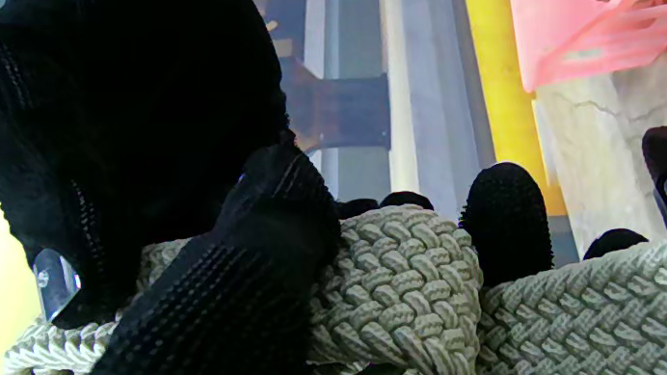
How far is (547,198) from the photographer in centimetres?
54.4

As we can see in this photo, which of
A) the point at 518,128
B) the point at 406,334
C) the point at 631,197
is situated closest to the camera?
the point at 406,334

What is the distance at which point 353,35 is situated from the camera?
2.317 ft

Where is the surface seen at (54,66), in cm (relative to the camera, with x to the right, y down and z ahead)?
(-6.8, -2.9, 13.9)

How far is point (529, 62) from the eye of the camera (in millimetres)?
325

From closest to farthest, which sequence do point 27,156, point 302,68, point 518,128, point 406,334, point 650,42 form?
point 406,334 → point 27,156 → point 650,42 → point 518,128 → point 302,68

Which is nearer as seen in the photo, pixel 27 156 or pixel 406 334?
pixel 406 334

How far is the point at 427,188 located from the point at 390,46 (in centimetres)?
22.2

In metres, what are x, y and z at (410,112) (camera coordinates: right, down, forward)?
(0.091, -0.086, 0.620)

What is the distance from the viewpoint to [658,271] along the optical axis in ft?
0.270

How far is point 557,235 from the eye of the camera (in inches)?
20.52

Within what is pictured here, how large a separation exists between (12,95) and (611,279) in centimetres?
13.5

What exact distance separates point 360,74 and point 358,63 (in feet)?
0.073

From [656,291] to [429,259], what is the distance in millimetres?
39

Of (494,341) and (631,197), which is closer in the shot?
(494,341)

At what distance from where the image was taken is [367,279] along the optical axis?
0.096 meters

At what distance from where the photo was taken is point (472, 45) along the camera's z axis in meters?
0.674

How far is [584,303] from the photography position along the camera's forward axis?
9.0cm

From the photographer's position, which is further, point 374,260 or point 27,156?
point 27,156

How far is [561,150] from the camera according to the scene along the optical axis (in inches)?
20.92

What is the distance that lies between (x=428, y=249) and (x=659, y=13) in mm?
232

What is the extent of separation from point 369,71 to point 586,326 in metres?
0.599

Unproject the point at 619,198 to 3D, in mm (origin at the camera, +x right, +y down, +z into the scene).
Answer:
(220, 8, 388)
